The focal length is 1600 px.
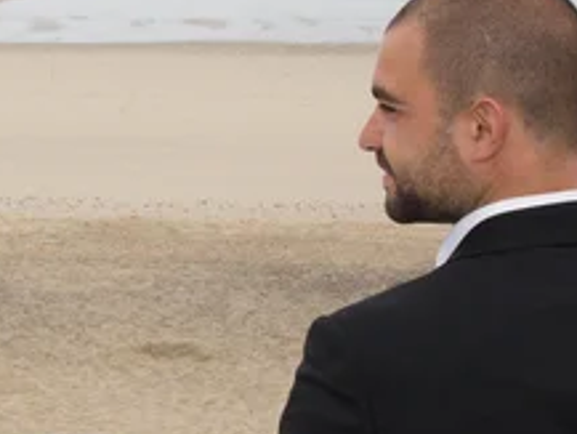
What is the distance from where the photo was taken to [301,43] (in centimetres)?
1610

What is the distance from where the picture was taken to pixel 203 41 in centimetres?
1632

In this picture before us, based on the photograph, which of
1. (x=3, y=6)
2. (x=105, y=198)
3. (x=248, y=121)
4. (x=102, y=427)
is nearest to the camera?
(x=102, y=427)

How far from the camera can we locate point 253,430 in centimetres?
615

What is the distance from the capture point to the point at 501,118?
2.52 m

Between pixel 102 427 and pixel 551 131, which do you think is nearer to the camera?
pixel 551 131

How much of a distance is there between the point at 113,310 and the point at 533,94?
5.12 m

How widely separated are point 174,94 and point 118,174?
9.41ft

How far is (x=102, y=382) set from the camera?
6.58 metres

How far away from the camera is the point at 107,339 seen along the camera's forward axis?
23.2 ft

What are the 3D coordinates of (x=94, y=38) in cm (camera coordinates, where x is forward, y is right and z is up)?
(1651, -200, 184)

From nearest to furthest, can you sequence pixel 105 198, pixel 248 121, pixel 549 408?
pixel 549 408 → pixel 105 198 → pixel 248 121

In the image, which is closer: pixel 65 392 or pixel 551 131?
pixel 551 131

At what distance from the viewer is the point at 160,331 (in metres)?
7.19

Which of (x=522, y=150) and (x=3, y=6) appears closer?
(x=522, y=150)

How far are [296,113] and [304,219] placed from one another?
130 inches

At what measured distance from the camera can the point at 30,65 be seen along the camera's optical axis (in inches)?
580

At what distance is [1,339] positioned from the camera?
7.02 meters

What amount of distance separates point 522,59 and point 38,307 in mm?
5178

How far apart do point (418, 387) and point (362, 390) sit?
8 cm

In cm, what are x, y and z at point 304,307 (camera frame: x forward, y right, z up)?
(755, 7, -43)

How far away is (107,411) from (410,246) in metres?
2.82

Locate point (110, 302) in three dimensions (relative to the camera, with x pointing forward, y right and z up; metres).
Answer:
(7.59, -0.85, -0.40)
